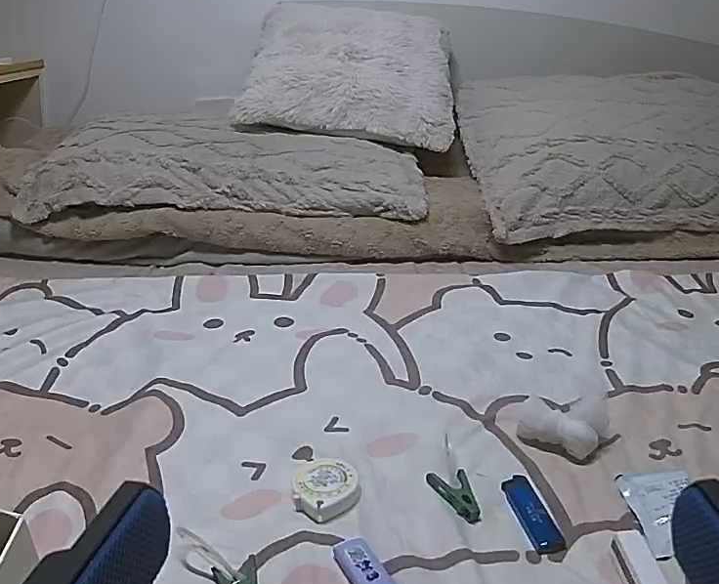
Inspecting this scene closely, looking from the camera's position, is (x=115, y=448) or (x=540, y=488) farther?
(x=115, y=448)

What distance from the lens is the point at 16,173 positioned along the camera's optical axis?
0.91 m

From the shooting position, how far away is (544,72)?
4.102 ft

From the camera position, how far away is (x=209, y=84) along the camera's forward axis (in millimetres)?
1248

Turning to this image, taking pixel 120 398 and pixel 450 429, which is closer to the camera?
pixel 450 429

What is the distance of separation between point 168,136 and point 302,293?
1.307 ft

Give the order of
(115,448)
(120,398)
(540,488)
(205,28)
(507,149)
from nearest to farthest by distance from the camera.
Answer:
(540,488)
(115,448)
(120,398)
(507,149)
(205,28)

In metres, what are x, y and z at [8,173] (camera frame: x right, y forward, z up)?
(-0.615, 0.907, 0.209)

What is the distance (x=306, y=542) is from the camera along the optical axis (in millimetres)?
398

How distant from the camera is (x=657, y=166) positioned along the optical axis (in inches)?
36.80

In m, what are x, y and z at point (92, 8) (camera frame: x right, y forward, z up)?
(-0.616, 1.159, 0.641)

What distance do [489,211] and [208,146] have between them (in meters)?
0.47

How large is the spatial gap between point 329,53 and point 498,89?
1.135 ft

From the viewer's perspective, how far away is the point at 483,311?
73.2 centimetres

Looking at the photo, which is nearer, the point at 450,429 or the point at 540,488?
the point at 540,488

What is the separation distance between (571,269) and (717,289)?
230mm

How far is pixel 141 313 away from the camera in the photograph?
0.73 m

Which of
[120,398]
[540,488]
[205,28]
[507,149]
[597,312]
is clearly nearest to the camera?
[540,488]

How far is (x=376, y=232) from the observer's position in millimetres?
906

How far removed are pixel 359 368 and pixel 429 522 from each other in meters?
0.23

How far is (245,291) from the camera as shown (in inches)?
31.01

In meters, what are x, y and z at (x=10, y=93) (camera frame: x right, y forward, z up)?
(-0.832, 1.194, 0.470)

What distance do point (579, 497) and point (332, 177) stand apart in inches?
25.53
